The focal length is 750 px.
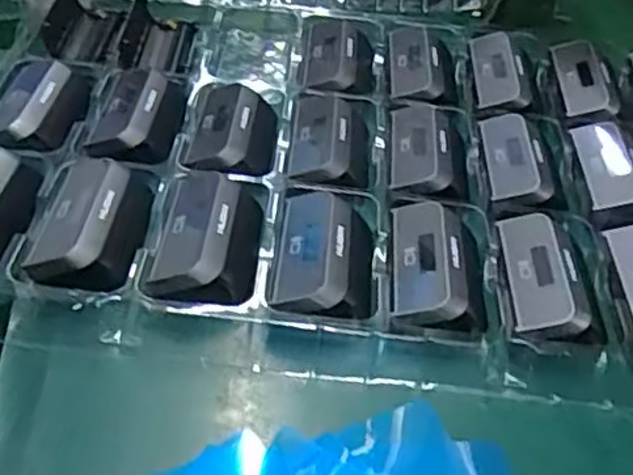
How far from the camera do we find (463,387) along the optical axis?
13.93 inches

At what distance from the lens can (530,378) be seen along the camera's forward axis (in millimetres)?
356

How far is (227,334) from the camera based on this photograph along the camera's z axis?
0.360 metres

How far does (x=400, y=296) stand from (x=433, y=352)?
30 mm

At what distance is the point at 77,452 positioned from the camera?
31.6 cm

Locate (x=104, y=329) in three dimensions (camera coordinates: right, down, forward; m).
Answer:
(-0.097, 0.041, 0.351)

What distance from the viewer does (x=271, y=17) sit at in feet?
1.862

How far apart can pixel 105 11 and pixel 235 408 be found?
33.7cm

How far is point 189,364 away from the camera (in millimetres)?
351

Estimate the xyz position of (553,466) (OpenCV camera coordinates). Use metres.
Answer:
(0.100, 0.095, 0.327)

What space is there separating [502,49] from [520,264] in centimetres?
20.0

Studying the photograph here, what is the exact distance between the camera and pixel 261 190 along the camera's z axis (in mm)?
417

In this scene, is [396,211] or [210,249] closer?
[210,249]

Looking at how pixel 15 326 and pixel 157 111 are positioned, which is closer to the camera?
pixel 15 326

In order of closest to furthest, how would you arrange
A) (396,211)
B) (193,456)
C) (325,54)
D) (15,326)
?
1. (193,456)
2. (15,326)
3. (396,211)
4. (325,54)

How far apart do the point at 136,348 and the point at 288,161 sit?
0.141 metres

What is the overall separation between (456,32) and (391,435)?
32.7cm

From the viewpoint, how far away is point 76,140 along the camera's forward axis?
0.426 m

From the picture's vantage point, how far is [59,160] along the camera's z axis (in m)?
0.411

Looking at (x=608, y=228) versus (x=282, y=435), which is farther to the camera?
(x=608, y=228)

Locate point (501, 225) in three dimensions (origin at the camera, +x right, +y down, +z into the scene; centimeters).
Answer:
(10.0, -0.7, 40.8)

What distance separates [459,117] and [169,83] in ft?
0.613

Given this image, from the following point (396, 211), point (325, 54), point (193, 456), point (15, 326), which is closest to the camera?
point (193, 456)
